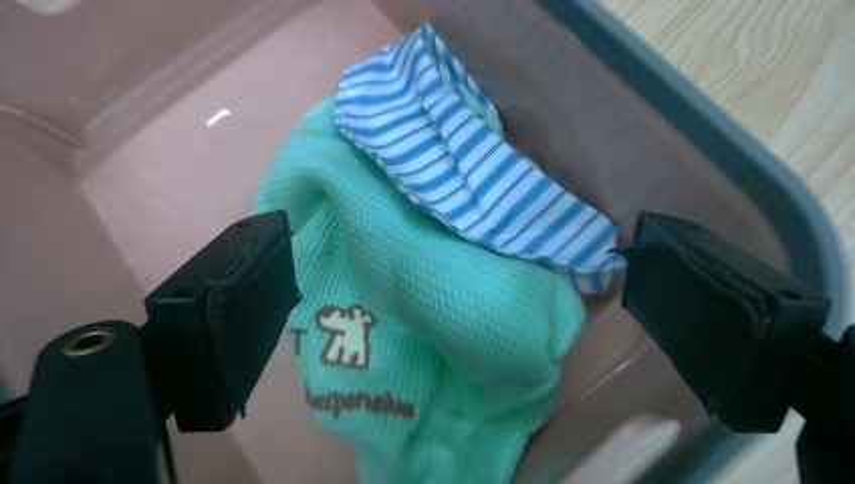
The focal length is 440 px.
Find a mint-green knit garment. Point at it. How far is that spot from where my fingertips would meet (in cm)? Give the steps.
Where the fingertips would meet: at (466, 250), depth ~ 11.2 cm
Mint-green knit garment: at (434, 325), depth ~ 12.7 cm
Forward = object depth - fingertip depth = 12.7 - 11.2 = 1.5 cm
Right of the fingertips ~ -0.8 cm
Down from the fingertips ~ 2.2 cm
Total distance = sqrt(forward**2 + right**2 + down**2) = sqrt(1.5**2 + (-0.8)**2 + 2.2**2) = 2.8 cm
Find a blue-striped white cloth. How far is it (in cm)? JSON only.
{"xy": [416, 115], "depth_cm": 17.8}
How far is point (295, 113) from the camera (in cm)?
21.7
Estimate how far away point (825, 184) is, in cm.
19.4
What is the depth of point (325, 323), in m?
0.150
